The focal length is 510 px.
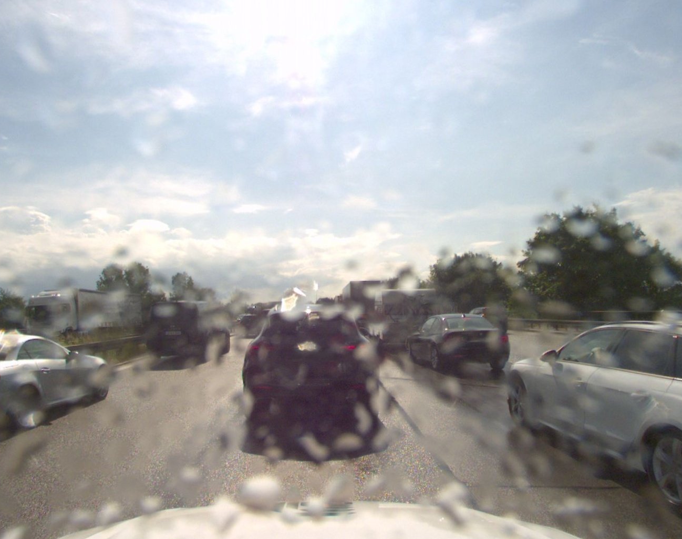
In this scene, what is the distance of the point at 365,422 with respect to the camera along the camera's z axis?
656cm

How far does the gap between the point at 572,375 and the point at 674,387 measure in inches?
52.6

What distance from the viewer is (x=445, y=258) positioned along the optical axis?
235 ft

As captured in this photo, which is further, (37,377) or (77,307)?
(77,307)

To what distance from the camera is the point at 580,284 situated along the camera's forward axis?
37.8 m

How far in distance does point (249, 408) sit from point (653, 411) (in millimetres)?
4397

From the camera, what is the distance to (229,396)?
906 cm

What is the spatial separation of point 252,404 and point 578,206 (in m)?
39.9

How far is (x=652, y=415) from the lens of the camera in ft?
13.5

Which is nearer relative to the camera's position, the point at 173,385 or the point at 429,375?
the point at 173,385

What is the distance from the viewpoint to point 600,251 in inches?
1437

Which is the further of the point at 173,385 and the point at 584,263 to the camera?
the point at 584,263

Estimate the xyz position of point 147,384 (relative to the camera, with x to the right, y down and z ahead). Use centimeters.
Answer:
(-430, 250, 1080)

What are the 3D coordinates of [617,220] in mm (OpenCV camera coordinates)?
(18618, -3145, 36643)

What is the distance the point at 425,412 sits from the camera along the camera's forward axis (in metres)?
7.60

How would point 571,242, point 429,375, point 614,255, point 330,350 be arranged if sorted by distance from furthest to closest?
point 571,242, point 614,255, point 429,375, point 330,350

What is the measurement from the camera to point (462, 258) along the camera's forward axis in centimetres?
6566

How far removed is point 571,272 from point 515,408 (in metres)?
35.8

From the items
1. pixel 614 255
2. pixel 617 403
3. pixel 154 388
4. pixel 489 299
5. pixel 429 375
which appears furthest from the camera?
pixel 489 299

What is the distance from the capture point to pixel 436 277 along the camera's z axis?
71815 mm

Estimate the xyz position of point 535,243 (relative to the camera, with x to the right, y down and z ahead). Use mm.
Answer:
(14609, -1821, 40408)

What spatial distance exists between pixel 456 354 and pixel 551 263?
3086cm

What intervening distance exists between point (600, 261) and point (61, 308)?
40082 millimetres
